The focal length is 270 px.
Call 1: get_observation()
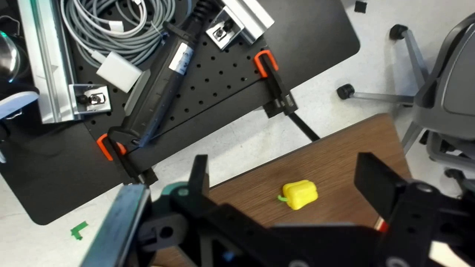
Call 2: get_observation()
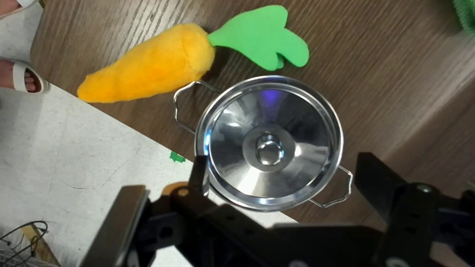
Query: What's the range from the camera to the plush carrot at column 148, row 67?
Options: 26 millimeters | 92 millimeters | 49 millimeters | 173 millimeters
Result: 173 millimeters
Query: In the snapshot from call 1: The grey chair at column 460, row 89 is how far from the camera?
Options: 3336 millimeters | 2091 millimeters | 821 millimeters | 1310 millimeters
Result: 821 millimeters
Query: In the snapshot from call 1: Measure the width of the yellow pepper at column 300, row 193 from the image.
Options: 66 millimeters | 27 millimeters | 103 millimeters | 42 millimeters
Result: 66 millimeters
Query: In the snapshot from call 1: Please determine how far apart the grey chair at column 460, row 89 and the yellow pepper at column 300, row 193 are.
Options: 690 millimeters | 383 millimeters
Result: 690 millimeters
